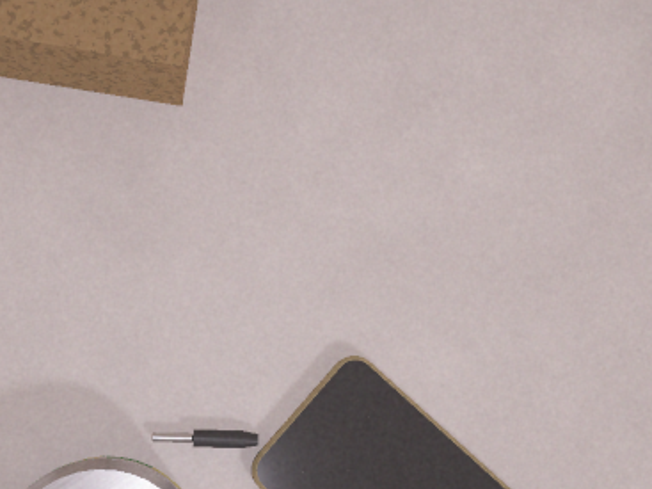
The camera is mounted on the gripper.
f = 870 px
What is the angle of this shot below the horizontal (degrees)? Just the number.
75
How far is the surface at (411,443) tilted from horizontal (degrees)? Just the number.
0
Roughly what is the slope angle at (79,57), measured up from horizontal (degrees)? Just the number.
89
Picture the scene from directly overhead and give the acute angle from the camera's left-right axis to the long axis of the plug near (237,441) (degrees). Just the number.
1
